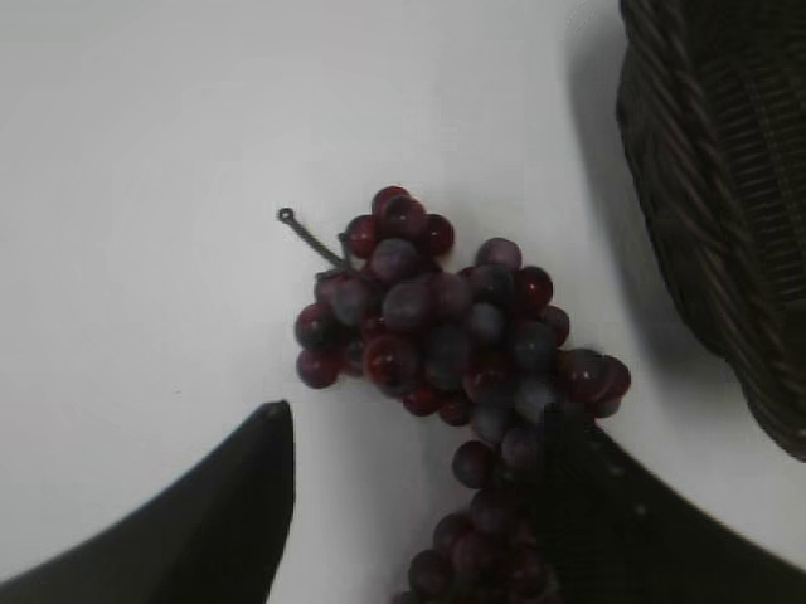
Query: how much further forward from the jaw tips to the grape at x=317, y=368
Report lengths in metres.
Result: 0.096
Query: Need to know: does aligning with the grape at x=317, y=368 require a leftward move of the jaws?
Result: Yes
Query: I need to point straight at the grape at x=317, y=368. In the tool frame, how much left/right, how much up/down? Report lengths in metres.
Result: 0.035 to the left, then 0.033 down
